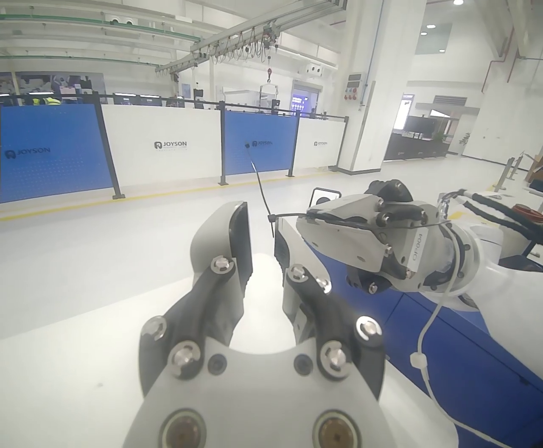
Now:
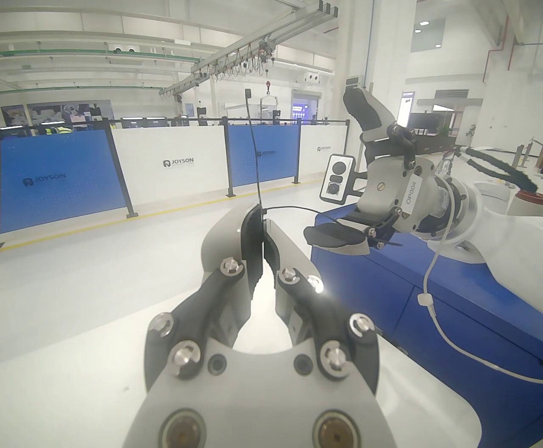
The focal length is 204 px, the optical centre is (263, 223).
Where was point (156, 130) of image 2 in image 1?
[149, 109]
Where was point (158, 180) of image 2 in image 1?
[148, 162]
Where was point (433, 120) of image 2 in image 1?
[429, 125]
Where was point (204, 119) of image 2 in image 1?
[201, 102]
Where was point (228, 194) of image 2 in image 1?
[220, 182]
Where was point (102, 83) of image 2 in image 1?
[95, 55]
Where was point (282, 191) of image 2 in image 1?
[276, 183]
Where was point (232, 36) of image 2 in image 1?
[236, 18]
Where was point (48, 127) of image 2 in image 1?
[35, 98]
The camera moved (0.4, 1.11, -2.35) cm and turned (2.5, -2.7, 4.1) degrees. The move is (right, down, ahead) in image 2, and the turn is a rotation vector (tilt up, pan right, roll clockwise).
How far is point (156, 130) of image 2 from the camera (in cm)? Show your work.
Same point in image 1: (149, 109)
Lens distortion: small
With the camera's turn undone = (149, 109) rotated by (-2.5, 2.7, -4.1) degrees = (156, 131)
Shift in y = 131 - 130 = 1 px, too small to triangulate
Estimated depth: about 244.1 cm
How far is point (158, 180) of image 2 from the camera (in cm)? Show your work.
Same point in image 1: (148, 162)
Lens distortion: small
With the camera's turn undone = (148, 162) rotated by (-2.5, 2.7, -4.1) degrees = (158, 181)
Shift in y = 181 - 180 = 1 px, too small to triangulate
Estimated depth: about 269.4 cm
